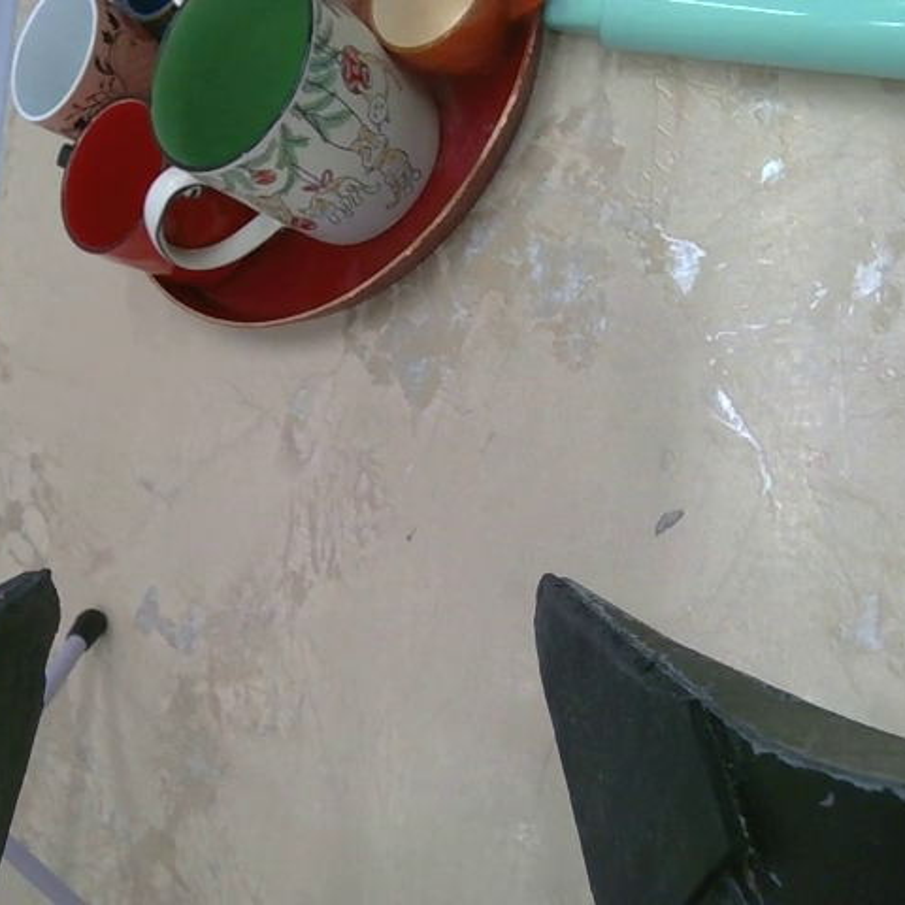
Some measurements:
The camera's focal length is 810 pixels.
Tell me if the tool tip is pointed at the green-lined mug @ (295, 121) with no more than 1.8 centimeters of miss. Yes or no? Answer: no
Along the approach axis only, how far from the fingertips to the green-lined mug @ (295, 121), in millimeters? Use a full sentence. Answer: The remaining forward travel before the fingers are even with the green-lined mug @ (295, 121) is 257 millimeters.
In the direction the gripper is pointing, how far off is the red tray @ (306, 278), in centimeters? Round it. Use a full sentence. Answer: The gripper's remaining advance to be level with the red tray @ (306, 278) is 31 centimeters.
